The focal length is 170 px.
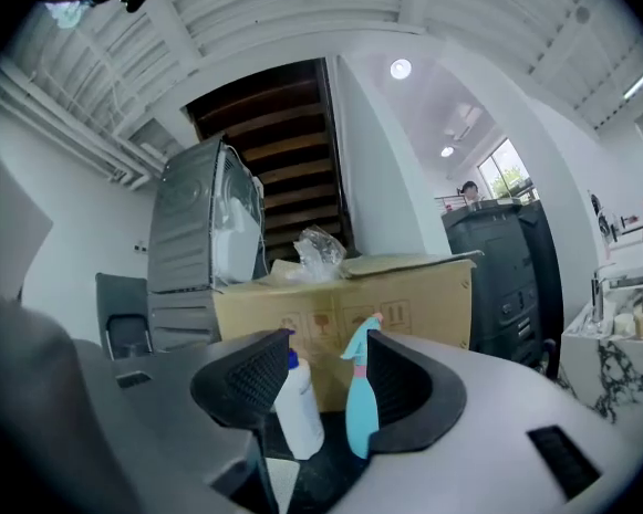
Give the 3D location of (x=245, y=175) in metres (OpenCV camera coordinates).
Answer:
(-0.506, -0.526, 0.974)

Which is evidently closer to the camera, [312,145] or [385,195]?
[385,195]

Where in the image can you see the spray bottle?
[361,412]

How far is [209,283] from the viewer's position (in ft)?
2.05

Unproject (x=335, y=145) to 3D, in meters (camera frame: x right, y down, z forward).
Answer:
(0.131, -1.119, 1.464)

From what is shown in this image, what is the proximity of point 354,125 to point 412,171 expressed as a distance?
79.4 centimetres

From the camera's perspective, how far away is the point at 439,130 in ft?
5.06

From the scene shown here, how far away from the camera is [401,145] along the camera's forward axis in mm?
541

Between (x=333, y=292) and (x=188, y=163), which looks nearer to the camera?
(x=333, y=292)

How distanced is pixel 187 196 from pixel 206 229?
257mm

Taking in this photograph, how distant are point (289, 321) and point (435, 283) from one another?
254 millimetres

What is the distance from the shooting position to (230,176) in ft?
2.68

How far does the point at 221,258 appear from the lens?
0.68 meters

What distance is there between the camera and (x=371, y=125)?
683 millimetres

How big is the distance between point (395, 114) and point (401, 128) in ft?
0.36

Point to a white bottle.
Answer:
(300, 412)

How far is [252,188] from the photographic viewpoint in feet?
3.50

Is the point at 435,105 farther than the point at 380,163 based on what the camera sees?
Yes

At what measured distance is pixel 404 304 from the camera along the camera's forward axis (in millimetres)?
247
